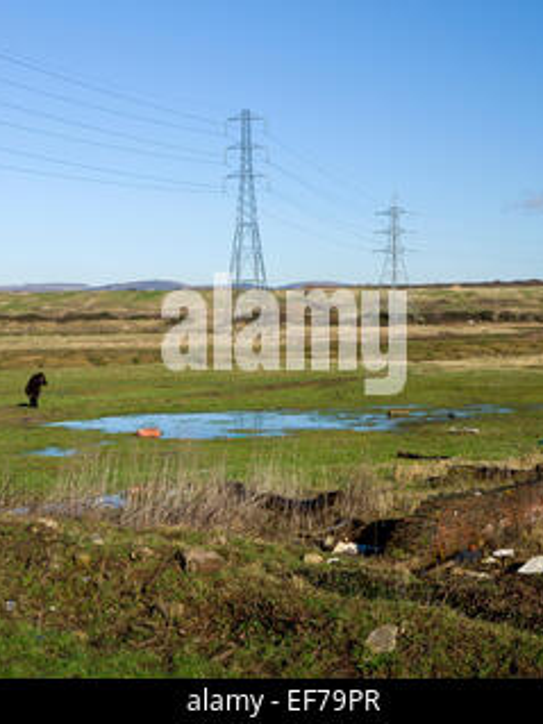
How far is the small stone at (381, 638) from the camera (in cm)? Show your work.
Opposite edges: (365, 639), (398, 639)
True span: about 30.7 cm
Span in the image = 398 - 365 = 33 px
Focal length: about 880 px
Depth = focal length * true span / span in the image = 880 * 30.7 / 33 = 818.7 cm
